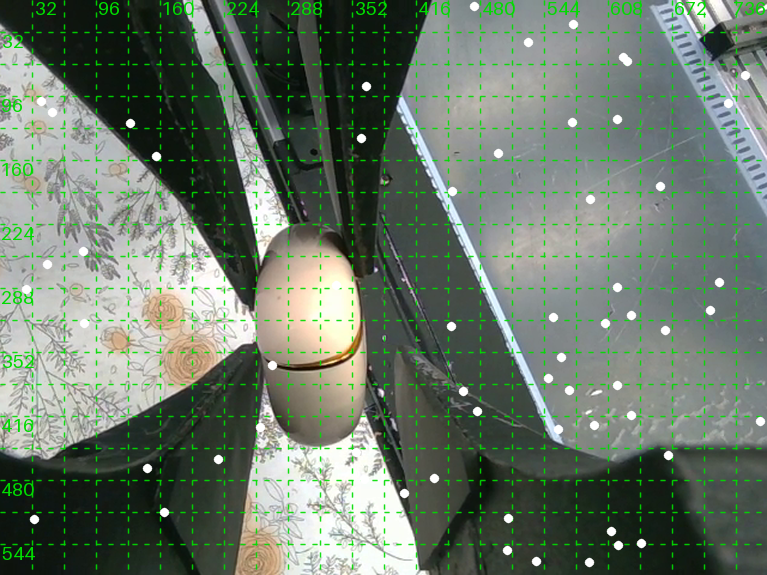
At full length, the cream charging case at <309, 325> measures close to 5 centimetres.
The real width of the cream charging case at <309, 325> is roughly 2 centimetres.
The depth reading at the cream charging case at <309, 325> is 10 centimetres.
